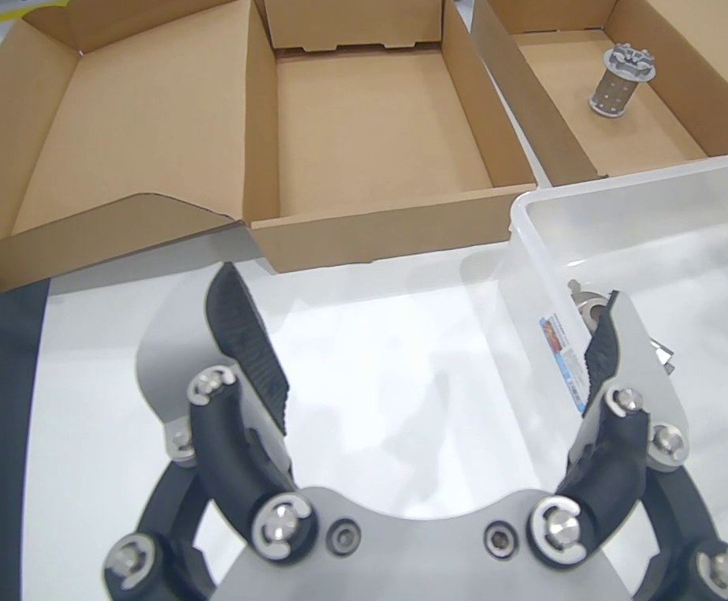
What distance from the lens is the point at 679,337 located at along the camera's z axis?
0.279 m

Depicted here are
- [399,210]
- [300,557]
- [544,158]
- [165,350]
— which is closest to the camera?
[300,557]

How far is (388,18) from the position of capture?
1.342ft

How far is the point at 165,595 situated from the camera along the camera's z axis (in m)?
0.070

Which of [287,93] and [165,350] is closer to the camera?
[165,350]

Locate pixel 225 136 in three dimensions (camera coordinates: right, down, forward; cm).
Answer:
(-10.9, -12.9, 29.9)

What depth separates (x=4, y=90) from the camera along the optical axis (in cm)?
34.8

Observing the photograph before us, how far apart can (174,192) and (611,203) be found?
32.6cm

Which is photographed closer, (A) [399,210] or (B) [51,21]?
(A) [399,210]

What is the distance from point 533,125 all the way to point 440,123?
0.316ft

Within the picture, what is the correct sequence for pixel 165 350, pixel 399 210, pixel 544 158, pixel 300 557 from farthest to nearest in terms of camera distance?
pixel 544 158
pixel 399 210
pixel 165 350
pixel 300 557

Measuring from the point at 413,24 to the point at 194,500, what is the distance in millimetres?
502

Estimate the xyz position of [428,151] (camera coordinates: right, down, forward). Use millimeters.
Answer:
(65, -151, 370)

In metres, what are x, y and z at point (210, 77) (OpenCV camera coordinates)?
(-0.139, -0.201, 0.338)

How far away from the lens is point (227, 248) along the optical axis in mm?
337

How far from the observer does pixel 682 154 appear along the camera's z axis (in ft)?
1.165

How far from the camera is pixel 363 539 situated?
0.064 metres

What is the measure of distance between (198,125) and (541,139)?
31.7cm

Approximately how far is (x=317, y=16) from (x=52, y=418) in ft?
1.484

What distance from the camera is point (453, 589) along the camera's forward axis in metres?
0.057

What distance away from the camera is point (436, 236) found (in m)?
0.302

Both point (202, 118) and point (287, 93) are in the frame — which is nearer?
point (202, 118)

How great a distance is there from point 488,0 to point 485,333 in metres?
0.413
